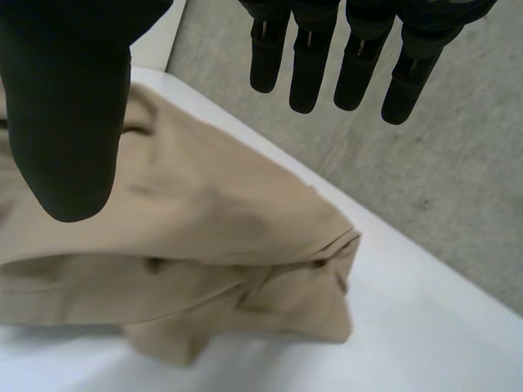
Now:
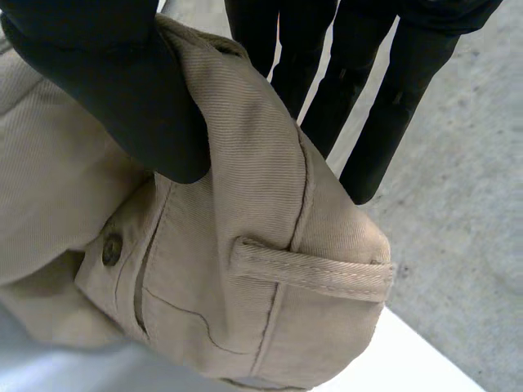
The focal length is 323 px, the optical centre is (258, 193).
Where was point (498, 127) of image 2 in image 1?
[510, 53]
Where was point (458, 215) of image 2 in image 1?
[473, 145]
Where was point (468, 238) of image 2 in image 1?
[484, 166]
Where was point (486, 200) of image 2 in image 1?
[501, 127]
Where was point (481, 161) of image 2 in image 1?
[494, 89]
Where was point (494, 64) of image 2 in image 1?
out of view
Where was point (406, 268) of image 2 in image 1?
[426, 201]
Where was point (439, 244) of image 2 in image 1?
[456, 175]
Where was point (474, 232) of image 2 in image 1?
[489, 160]
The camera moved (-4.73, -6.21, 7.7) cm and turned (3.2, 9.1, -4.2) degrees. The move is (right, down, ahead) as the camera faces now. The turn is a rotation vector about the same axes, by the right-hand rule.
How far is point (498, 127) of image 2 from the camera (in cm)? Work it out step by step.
Match in image 1: (510, 53)
Lens distortion: small
With the camera's turn undone = (510, 53) rotated by (-3.2, -9.1, 4.2) degrees = (440, 101)
Disparity in x = 440 - 498 = -58 px
Pixels from centre = 440 - 258 = 182 px
Depth = (focal length * move right - pixels from centre * move ahead) / disparity = (323 * (-4.73) - 182 * 7.7) / (-58) = (-1527.79 - 1401.4) / (-58) = -2929.19 / (-58) = 50.5 cm
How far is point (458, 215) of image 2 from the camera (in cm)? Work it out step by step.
Match in image 1: (473, 145)
Lens distortion: small
With the camera's turn undone = (473, 145) rotated by (-3.2, -9.1, 4.2) degrees = (407, 179)
Disparity in x = 407 - 458 = -51 px
Pixels from centre = 407 - 258 = 149 px
Depth = (focal length * move right - pixels from centre * move ahead) / disparity = (323 * (-4.73) - 149 * 7.7) / (-51) = (-1527.79 - 1147.3) / (-51) = -2675.09 / (-51) = 52.5 cm
